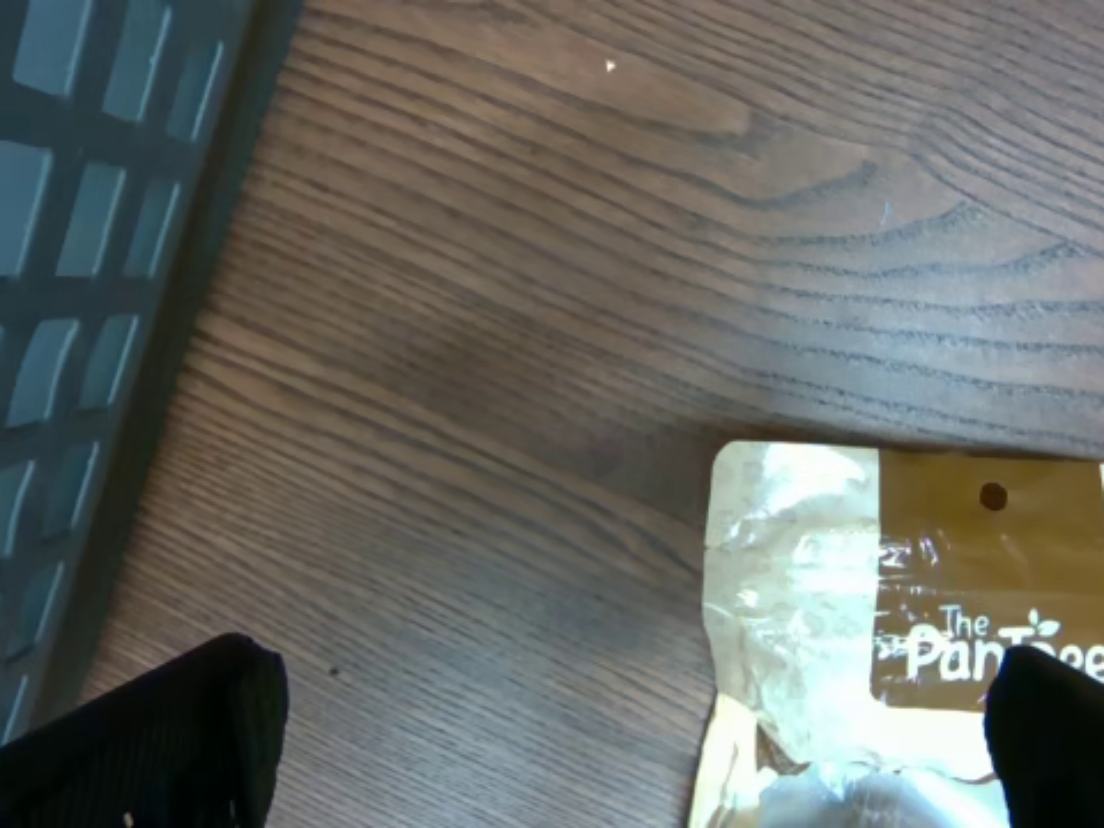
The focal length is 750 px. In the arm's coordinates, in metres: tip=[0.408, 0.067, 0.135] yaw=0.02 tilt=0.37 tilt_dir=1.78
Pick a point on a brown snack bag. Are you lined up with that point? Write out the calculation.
Brown snack bag: pixel (902, 562)
Spot straight below the gripper: (655, 481)
Offset right in the image ≈ 0.064 m
Offset up in the image ≈ -0.011 m
Image right, in the arm's axes = (cos(yaw), sin(yaw)) = (cos(0.02), sin(0.02)) = (1.000, 0.020)
Image up, in the arm's axes = (-sin(yaw), cos(yaw)) = (-0.020, 1.000)
Move = offset right · image right + offset up · image up = 0.064 · (1.000, 0.020) + (-0.011) · (-0.020, 1.000) = (0.064, -0.010) m
New position = tip + move = (0.408, 0.067) + (0.064, -0.010) = (0.472, 0.057) m
Length of the move = √(0.064² + (-0.010)²) = 0.065 m
Lined up (within 0.02 m)? 0.065 ≥ 0.02, so no
